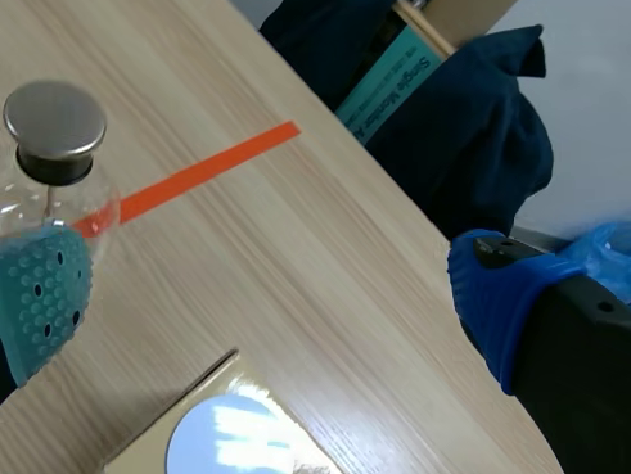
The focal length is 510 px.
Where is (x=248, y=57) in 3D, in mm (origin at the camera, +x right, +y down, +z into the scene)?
(-79, -214, 595)

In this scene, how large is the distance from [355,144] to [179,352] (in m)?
0.330

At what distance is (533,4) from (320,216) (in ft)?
2.840

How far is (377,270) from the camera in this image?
0.523 metres

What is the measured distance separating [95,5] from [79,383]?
1.298ft

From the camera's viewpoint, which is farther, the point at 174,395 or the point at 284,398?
the point at 284,398

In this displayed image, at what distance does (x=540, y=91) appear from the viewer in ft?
4.193

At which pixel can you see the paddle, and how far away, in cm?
(217, 450), 26.9 cm

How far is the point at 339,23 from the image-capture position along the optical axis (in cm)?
61.4

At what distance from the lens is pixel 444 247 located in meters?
0.588

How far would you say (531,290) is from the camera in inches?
3.64

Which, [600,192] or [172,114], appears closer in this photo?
[172,114]

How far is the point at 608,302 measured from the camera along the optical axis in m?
0.082

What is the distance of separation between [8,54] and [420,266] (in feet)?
1.490

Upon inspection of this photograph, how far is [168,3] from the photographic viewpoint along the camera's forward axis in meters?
0.580

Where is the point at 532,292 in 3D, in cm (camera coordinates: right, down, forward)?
(4.0, 1.0, 9.2)

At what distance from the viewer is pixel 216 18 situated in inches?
23.71

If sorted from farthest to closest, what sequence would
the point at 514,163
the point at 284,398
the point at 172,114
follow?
the point at 514,163 > the point at 172,114 > the point at 284,398
